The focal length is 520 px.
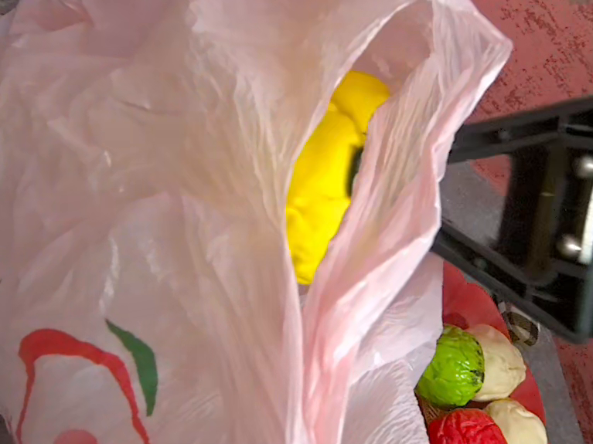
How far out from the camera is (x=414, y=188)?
0.110m

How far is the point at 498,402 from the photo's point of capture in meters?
0.479

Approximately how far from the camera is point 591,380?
81.2 centimetres

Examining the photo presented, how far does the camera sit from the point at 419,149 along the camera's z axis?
114 mm

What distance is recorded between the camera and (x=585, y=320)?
5.84 inches

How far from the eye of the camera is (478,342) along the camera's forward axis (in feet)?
1.533

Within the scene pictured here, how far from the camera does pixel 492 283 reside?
0.164 metres

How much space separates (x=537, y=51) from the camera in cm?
73.0
